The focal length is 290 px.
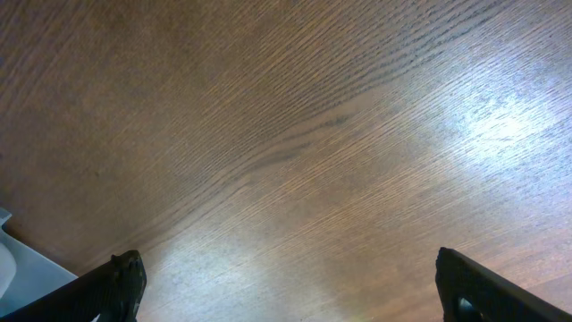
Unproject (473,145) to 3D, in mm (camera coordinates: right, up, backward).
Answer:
(150, 11, -227)

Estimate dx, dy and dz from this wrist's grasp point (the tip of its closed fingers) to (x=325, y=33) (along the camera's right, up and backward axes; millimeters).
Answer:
(28, 119, -98)

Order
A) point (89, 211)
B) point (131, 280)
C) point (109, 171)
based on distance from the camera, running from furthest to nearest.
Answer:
point (89, 211) → point (109, 171) → point (131, 280)

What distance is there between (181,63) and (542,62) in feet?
0.816

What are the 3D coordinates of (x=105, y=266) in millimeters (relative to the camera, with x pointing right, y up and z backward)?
(-50, -30, -81)

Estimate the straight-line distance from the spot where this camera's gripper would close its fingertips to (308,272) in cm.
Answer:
23.8

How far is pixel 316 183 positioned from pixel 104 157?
0.189m

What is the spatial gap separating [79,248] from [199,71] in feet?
0.833

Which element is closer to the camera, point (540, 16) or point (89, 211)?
point (540, 16)

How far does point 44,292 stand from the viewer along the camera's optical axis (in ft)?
1.182

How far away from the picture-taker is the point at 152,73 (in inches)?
8.41

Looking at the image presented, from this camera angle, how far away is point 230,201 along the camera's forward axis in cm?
27.1

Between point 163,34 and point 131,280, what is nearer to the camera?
point 131,280

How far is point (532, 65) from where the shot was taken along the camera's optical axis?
19.5cm

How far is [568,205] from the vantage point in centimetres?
25.1

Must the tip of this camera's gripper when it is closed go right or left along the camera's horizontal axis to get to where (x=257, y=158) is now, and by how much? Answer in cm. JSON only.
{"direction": "left", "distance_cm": 2.1}

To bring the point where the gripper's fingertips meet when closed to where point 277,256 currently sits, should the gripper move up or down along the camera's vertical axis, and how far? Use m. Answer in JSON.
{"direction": "down", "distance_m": 0.066}

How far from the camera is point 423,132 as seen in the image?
0.736 ft

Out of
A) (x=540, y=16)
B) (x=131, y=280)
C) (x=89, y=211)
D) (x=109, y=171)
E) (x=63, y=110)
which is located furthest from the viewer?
(x=89, y=211)

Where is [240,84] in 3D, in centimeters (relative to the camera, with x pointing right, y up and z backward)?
(-3.1, 5.6, -21.4)

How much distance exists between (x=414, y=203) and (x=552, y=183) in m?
0.112

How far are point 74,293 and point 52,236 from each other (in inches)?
12.49

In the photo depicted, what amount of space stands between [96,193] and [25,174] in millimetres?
66

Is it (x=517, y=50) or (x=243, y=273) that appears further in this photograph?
(x=243, y=273)

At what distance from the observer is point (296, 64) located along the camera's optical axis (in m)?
0.204

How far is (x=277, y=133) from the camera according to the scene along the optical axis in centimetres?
23.2

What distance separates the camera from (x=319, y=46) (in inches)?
7.77
